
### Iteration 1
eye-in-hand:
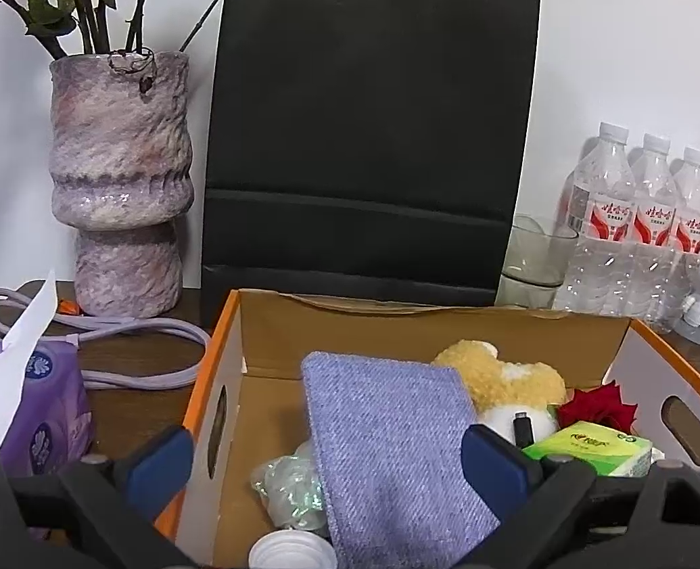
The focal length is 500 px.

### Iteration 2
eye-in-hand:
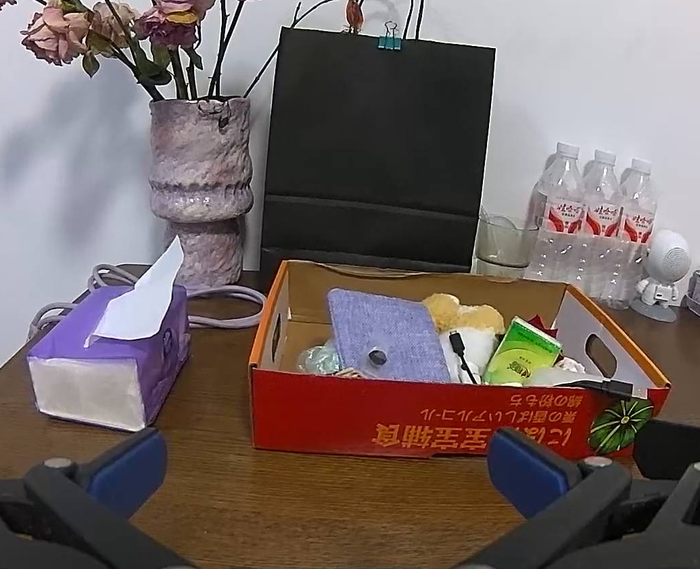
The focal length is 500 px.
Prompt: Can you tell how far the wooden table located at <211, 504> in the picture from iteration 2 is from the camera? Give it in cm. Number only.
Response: 30.0

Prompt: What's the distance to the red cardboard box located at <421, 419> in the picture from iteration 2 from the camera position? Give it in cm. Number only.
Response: 34.4

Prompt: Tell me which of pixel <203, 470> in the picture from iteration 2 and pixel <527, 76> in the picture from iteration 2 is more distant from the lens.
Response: pixel <527, 76> in the picture from iteration 2

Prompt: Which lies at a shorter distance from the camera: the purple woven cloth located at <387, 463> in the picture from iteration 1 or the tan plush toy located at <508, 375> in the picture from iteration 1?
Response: purple woven cloth

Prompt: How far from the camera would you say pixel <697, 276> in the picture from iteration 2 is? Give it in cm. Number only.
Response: 71.9

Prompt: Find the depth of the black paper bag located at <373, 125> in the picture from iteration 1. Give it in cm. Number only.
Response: 38.7

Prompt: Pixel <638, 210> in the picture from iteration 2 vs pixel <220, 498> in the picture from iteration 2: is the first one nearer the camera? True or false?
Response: false

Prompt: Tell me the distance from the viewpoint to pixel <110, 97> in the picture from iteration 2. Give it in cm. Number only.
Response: 65.2

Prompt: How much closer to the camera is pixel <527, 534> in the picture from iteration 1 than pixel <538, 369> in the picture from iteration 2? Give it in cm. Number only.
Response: 33.9

